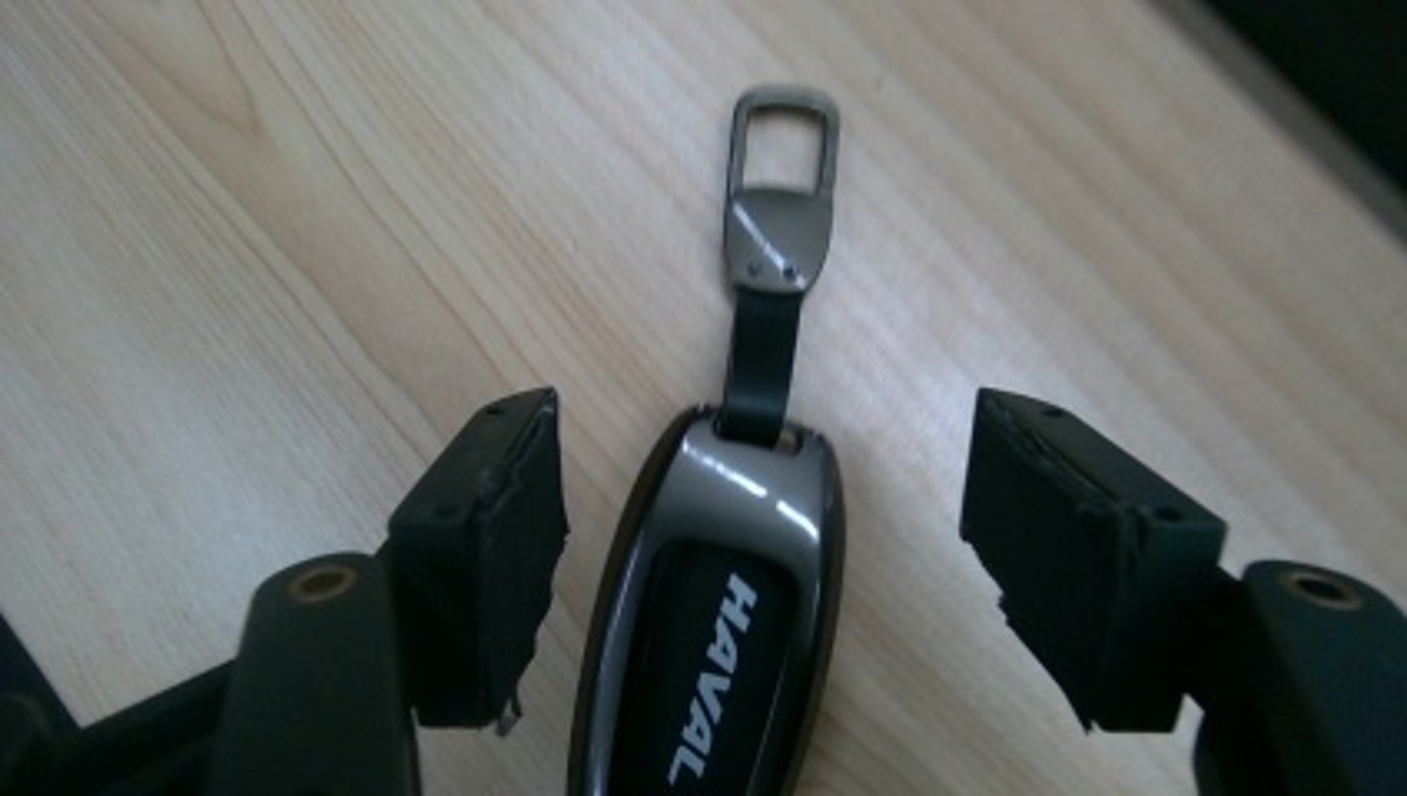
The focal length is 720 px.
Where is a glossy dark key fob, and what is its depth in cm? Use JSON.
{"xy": [721, 588], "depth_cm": 12.1}
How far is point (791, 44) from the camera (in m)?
0.15
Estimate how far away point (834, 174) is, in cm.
14.2
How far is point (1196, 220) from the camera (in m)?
0.14
